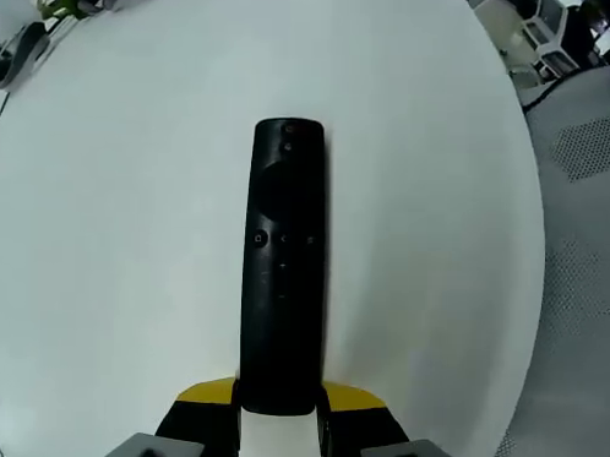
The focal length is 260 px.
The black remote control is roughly four centimetres across.
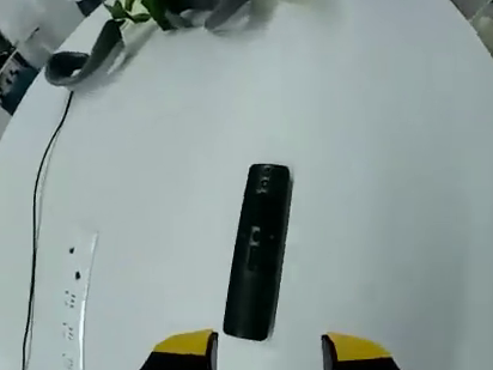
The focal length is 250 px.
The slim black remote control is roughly four centimetres across.
